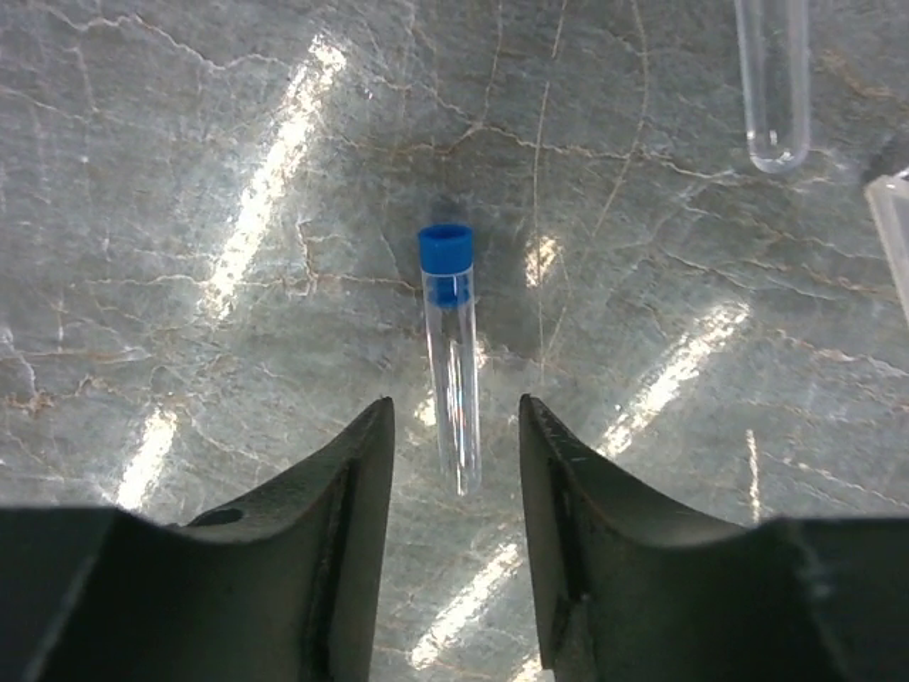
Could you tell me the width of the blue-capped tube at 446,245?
That'd be about 0.5 inches.
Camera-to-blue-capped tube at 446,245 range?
I'd say 5.1 inches.
